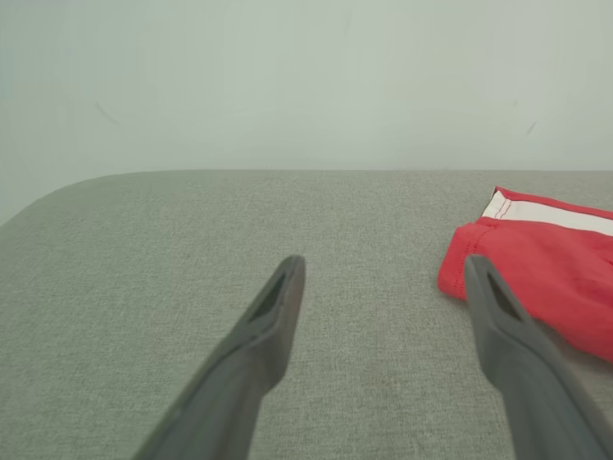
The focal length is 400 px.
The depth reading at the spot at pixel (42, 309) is 0.29m.
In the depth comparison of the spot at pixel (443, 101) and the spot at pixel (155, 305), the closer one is the spot at pixel (155, 305).
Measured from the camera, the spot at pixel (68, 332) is 0.27m away.
